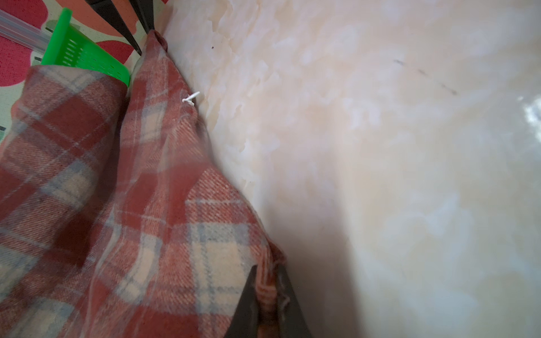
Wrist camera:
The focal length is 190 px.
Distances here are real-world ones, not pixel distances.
The estimated distance from the spot at pixel (379, 92) to the spot at pixel (264, 325) is 11 centimetres.
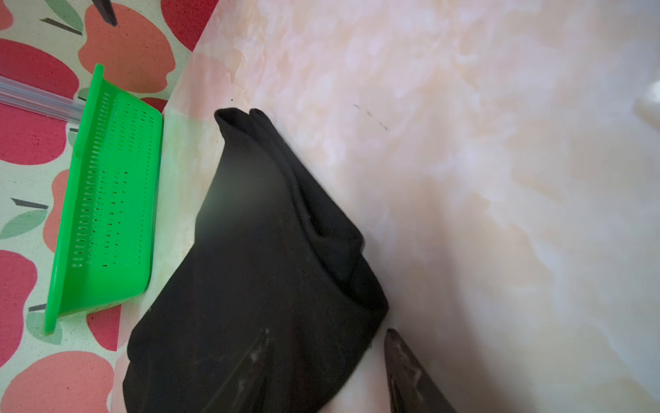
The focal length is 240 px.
The estimated distance from the spot at pixel (383, 120) to the spot at pixel (390, 387) is 10 centimetres.
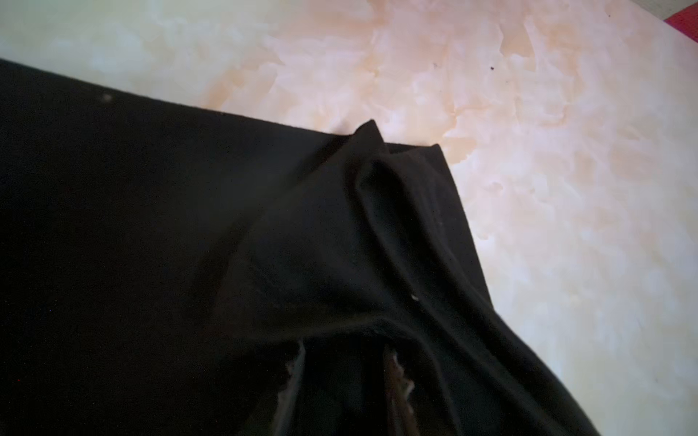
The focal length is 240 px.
The estimated distance from the spot at pixel (285, 64) to the spot at pixel (470, 58) is 13 centimetres.
